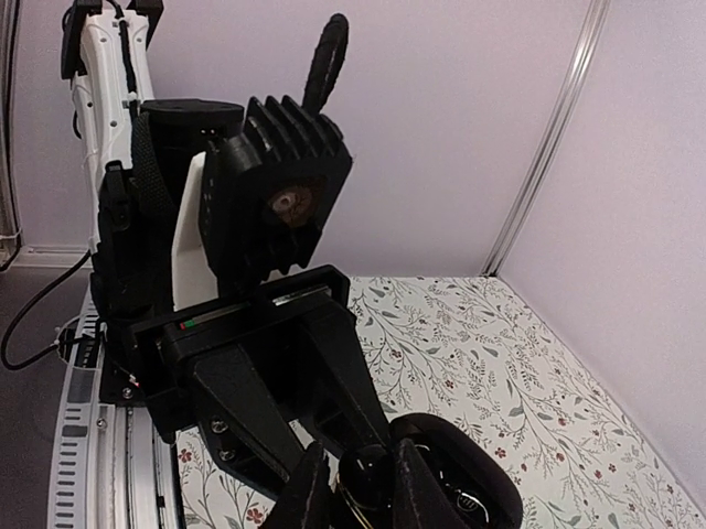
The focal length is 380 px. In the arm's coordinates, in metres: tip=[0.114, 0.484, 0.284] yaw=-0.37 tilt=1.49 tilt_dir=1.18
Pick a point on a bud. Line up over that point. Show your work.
Bud: at (370, 479)
Where the gripper would land: (352, 466)
Offset right in the picture ≈ 0.005 m
Offset up in the picture ≈ -0.005 m
Picture right, in the arm's axes = (cos(yaw), sin(yaw)) = (cos(-0.37), sin(-0.37)) = (0.932, -0.362)
Picture up, in the arm's axes = (-sin(yaw), cos(yaw)) = (0.362, 0.932)
Move = offset right × picture right + offset up × picture up = 0.005 × (0.932, -0.362) + (-0.005) × (0.362, 0.932) = (0.003, -0.006) m
New position = tip + move = (0.114, 0.484) + (0.003, -0.006) = (0.117, 0.478) m
Length of the move = √(0.003² + (-0.006)²) = 0.007 m
Lined up before moving (within 0.02 m)? 0.007 < 0.02, so yes
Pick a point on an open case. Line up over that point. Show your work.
Open case: at (469, 485)
Where the gripper would land: (352, 466)
Offset right in the picture ≈ 0.032 m
Offset up in the picture ≈ -0.009 m
Picture right, in the arm's axes = (cos(yaw), sin(yaw)) = (cos(-0.37), sin(-0.37)) = (0.932, -0.362)
Picture up, in the arm's axes = (-sin(yaw), cos(yaw)) = (0.362, 0.932)
Move = offset right × picture right + offset up × picture up = 0.032 × (0.932, -0.362) + (-0.009) × (0.362, 0.932) = (0.027, -0.020) m
New position = tip + move = (0.114, 0.484) + (0.027, -0.020) = (0.141, 0.464) m
Length of the move = √(0.027² + (-0.020)²) = 0.034 m
Lined up before moving (within 0.02 m)? 0.034 ≥ 0.02, so no
